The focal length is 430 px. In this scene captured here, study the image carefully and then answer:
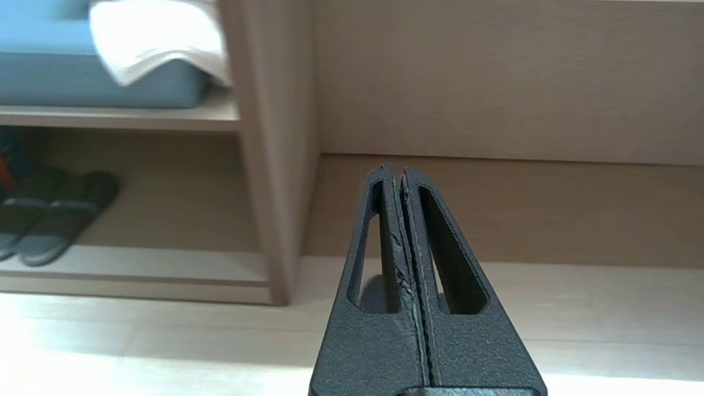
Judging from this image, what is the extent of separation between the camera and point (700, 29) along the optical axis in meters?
0.951

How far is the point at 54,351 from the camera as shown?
81.5 cm

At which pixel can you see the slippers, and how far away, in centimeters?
(47, 220), 92.3 centimeters

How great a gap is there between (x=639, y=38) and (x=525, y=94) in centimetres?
27.4

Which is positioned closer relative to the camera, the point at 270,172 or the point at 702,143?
the point at 270,172

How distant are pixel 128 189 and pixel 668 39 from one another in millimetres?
1308

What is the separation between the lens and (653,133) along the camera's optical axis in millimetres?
1130

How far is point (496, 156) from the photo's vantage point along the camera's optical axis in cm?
121.5

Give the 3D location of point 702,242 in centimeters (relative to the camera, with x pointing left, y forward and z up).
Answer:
(-81.7, 97.7, -10.4)

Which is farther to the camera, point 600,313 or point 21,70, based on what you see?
point 600,313

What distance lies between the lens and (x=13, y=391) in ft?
2.493

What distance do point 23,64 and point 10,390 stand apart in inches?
21.86

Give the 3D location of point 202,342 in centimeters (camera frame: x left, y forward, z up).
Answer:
(28.1, 82.3, -27.1)

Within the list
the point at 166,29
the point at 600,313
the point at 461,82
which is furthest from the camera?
the point at 461,82

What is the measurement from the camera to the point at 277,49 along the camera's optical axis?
0.668 m

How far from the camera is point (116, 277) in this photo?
0.856 m

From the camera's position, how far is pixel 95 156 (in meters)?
1.127

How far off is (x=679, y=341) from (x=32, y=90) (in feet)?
3.848
